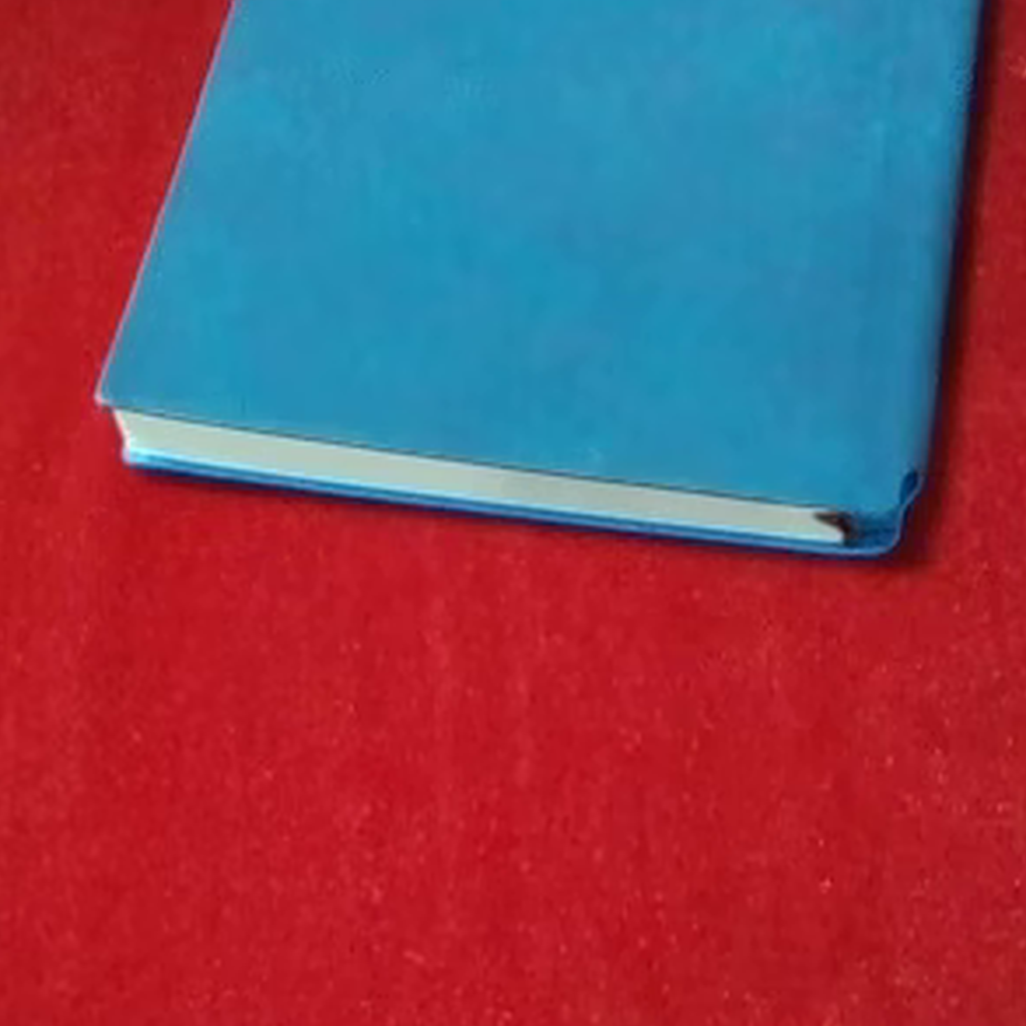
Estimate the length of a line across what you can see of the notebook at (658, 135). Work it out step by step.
Physical size ≈ 15.4 cm
Endpoints: (209, 83), (960, 171)
Size in pixels = √((960 - 209)² + (171 - 83)²) = 756 px
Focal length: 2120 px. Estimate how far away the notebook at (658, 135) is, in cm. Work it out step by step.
Distance = focal length · physical size / size in pixels = 2120 · 15.4 / 756 = 43.2 cm
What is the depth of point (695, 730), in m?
0.381
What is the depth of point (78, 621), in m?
0.406
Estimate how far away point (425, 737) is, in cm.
38.5
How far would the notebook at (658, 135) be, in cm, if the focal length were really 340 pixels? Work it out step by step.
Distance = focal length · physical size / size in pixels = 340 · 15.4 / 756 = 6.9 cm
